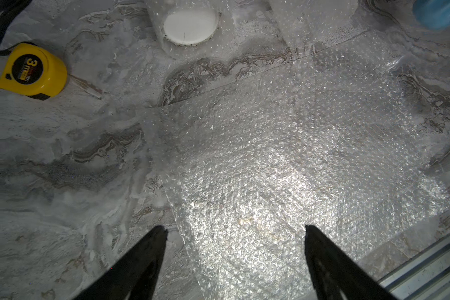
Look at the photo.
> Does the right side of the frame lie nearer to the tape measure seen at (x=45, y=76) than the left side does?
No
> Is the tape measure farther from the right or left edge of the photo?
Right
